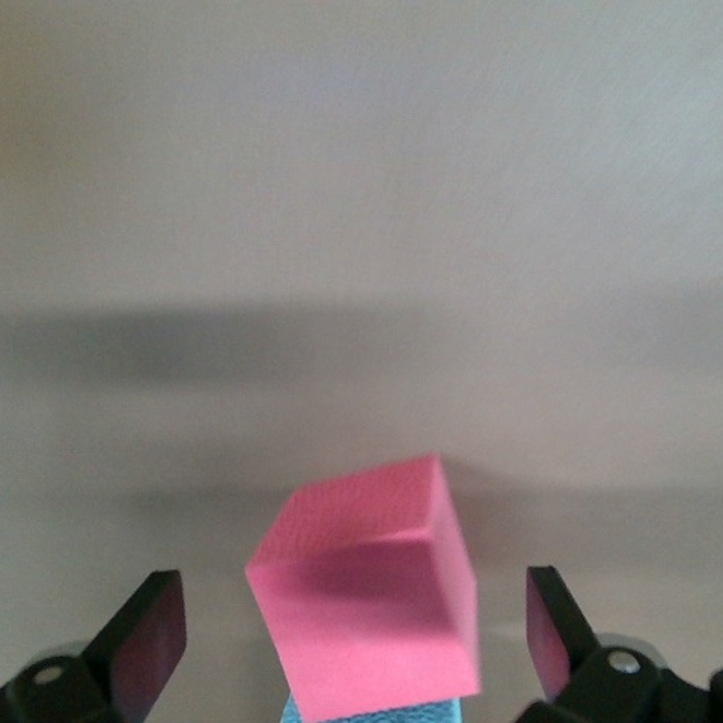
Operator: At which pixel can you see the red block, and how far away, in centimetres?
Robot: (371, 588), 16.1 centimeters
